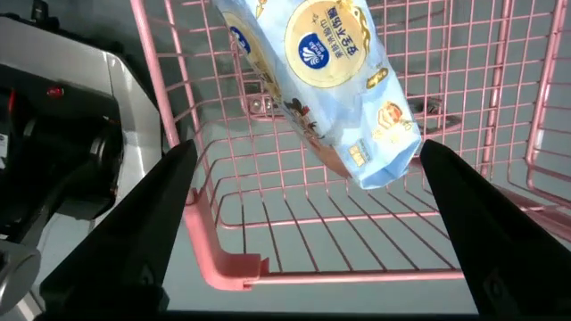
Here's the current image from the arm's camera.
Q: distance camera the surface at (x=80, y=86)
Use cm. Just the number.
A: 66.5
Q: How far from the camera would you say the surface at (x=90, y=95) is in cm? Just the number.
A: 67.7
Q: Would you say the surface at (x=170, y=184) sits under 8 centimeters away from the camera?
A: no
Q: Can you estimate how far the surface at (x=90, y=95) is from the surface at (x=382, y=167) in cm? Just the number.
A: 70.6
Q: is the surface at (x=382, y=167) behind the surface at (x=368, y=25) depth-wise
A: yes
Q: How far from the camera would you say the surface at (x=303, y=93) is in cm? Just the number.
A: 20.2
